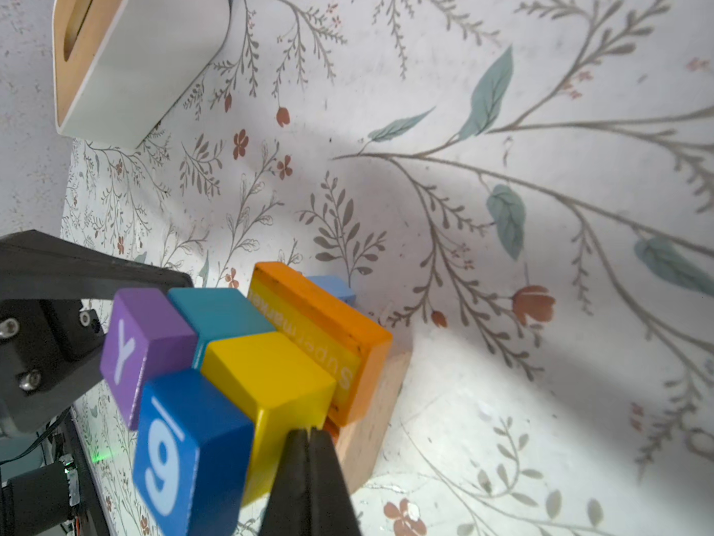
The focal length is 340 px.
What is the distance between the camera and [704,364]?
9.7 cm

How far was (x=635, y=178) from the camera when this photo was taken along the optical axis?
0.10m

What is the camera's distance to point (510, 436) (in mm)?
121

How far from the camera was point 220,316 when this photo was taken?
0.363ft

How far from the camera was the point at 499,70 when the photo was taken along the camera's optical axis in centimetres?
12.1

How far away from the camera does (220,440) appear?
0.08 m

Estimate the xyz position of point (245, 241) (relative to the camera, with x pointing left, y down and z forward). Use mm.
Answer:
(68, -15, 200)

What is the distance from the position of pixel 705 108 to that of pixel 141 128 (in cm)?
32.8

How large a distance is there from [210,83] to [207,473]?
0.23m

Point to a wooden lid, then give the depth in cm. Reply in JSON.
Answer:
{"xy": [108, 5], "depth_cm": 18.3}

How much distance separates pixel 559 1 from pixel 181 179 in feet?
0.78

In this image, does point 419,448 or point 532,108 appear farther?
point 419,448

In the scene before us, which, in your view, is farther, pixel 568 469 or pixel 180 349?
pixel 568 469

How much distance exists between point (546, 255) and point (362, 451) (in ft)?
0.30

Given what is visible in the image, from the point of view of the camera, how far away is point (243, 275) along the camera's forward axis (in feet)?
0.66

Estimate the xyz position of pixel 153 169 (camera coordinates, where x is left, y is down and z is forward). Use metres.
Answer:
(0.176, -0.080, 0.273)

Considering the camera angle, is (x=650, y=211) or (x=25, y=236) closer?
(x=650, y=211)

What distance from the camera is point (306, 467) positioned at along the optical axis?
78 mm
